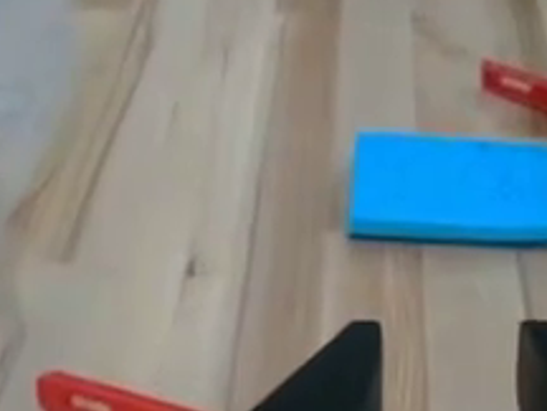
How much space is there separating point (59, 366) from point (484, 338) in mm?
166

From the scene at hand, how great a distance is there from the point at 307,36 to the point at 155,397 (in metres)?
0.258

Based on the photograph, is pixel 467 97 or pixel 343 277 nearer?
pixel 343 277

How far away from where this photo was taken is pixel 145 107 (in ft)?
1.457

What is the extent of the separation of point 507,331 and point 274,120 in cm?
17.1

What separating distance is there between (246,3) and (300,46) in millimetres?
59

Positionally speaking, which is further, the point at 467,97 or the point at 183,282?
the point at 467,97

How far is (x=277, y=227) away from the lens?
375mm

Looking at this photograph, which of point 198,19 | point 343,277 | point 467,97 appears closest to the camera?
point 343,277

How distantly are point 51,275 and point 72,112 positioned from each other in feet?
0.379

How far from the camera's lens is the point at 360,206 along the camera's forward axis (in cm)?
36.5

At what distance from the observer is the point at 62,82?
0.437m

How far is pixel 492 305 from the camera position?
337 mm

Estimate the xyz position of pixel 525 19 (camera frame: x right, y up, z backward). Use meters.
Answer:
(0.160, 0.118, -0.506)

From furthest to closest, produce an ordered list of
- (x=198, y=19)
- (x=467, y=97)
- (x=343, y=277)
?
1. (x=198, y=19)
2. (x=467, y=97)
3. (x=343, y=277)

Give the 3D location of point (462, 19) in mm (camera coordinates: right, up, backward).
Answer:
(119, 117, -506)

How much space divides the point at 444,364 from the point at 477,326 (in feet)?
0.081

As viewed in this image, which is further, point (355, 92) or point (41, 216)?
point (355, 92)

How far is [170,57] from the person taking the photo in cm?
47.8

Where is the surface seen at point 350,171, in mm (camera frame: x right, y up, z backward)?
(39, 17, -402)

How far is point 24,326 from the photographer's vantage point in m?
0.339

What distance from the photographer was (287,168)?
1.329 ft

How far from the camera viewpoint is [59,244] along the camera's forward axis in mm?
372
